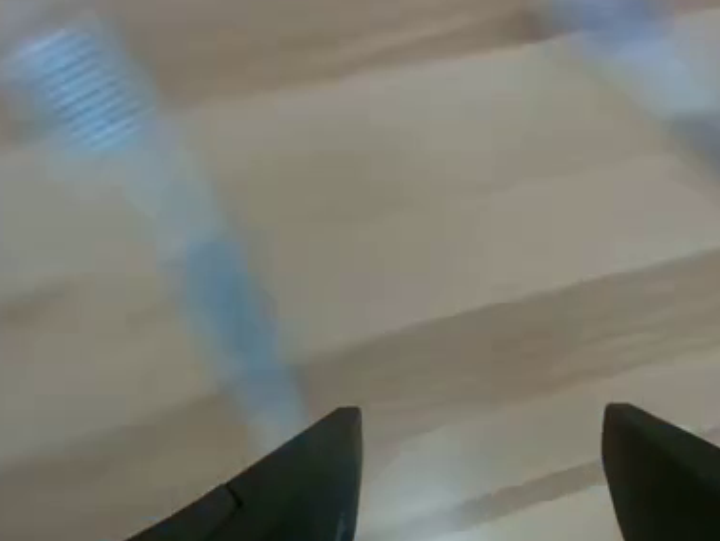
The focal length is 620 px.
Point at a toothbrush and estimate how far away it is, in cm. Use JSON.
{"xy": [69, 75], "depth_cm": 16.8}
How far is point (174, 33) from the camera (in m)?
0.170
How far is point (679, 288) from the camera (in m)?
0.250
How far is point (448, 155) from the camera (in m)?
0.204
